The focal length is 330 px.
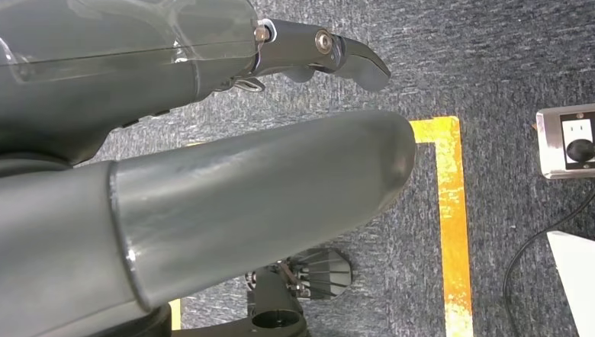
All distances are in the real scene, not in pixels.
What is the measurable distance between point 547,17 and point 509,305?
1.729 feet

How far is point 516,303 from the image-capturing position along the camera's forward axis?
0.56m

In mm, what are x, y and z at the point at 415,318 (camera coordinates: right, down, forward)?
(220, 281, 608)

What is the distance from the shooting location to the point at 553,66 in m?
0.58

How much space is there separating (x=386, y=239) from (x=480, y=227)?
6.73 inches

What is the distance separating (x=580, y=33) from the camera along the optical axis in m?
0.58

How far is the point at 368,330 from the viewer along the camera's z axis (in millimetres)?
633

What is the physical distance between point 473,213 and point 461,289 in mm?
140

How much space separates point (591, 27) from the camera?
0.57 metres

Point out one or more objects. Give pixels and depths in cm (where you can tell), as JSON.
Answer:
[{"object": "floor socket box", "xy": [582, 140]}, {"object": "yellow floor marking", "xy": [449, 213], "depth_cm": 61.1}]

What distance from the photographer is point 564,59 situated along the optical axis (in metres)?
0.58

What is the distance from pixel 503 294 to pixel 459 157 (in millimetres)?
253

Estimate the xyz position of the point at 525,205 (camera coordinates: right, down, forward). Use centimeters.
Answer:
(40.3, 6.5, 57.0)

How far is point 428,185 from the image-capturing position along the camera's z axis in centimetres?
63.1

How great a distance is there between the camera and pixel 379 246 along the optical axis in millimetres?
646
